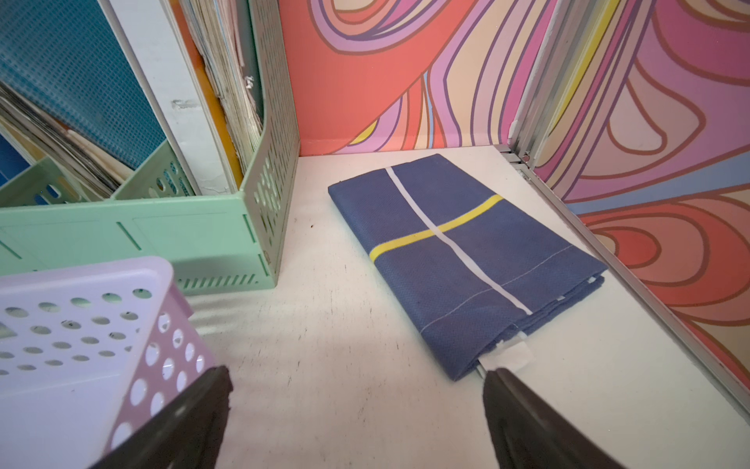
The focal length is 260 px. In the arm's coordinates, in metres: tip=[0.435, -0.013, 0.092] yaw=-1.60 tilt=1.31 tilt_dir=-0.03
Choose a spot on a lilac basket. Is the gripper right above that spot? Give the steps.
Lilac basket: pixel (80, 325)
Going straight down, the gripper lands at: (365, 445)
Offset right in the picture ~ -0.171 m
Offset up in the picture ~ 0.044 m
Picture right, in the arm's axes = (cos(yaw), sin(yaw)) = (cos(-1.60), sin(-1.60)) = (-0.029, -1.000)
Picture up, in the arm's axes = (-sin(yaw), cos(yaw)) = (1.000, -0.029)
Move = offset right * picture right + offset up * picture up = -0.171 * (-0.029, -1.000) + 0.044 * (1.000, -0.029) = (0.049, 0.170) m
Target = tip + move = (0.435, -0.013) + (0.049, 0.170) = (0.484, 0.157) m
Distance to move = sqrt(0.049**2 + 0.170**2) = 0.177 m
Lined up (within 0.02 m)? 0.177 >= 0.02, so no
